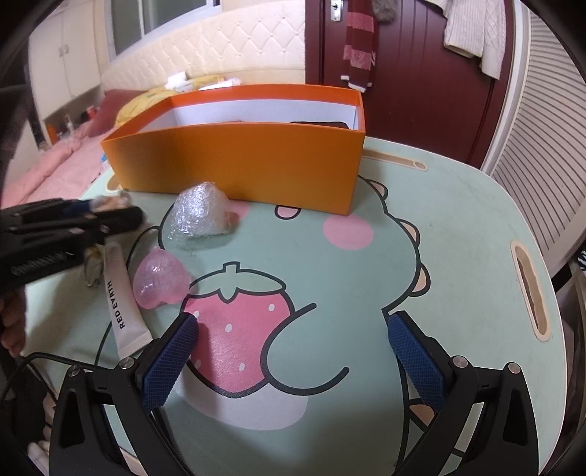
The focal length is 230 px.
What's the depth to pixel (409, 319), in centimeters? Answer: Roughly 9 cm from the viewpoint.
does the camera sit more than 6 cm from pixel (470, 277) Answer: yes
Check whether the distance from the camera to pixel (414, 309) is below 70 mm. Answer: no
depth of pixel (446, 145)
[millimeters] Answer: 679 mm.
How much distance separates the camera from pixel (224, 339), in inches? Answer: 4 in from the camera.
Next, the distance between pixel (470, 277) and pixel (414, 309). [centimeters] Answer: About 6 cm, straight-line.
